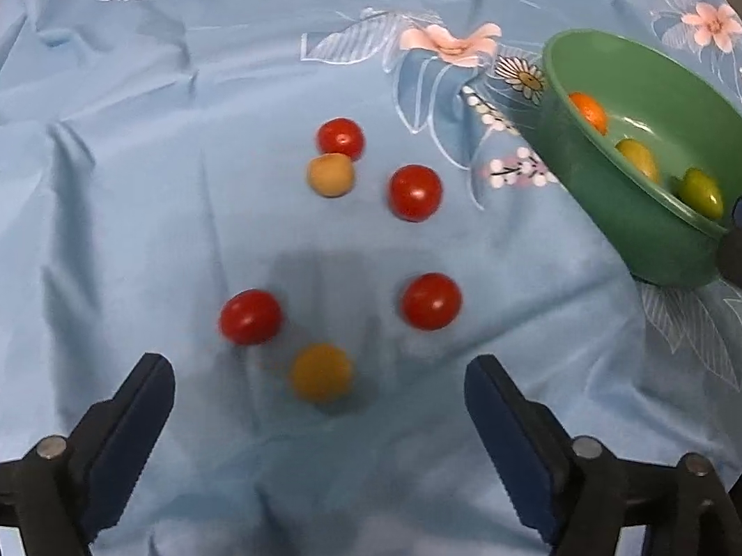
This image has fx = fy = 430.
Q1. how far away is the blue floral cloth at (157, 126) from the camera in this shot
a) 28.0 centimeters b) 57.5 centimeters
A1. a

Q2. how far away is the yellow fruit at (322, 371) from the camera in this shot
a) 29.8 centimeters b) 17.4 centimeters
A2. b

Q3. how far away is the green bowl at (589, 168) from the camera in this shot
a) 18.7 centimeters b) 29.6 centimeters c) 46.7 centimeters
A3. a

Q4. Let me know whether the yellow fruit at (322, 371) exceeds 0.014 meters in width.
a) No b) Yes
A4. b

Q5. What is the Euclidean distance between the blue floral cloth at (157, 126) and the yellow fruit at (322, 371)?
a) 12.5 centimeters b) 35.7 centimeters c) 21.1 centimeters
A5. c

